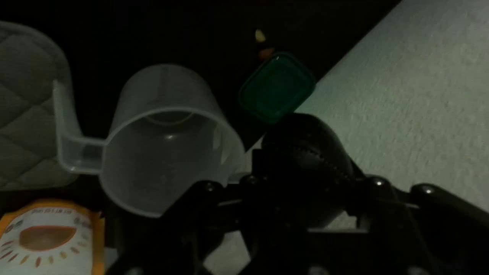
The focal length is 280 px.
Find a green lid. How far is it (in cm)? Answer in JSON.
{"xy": [277, 88], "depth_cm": 37.0}
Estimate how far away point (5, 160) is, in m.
0.315
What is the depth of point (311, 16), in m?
0.323
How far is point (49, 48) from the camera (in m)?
0.256
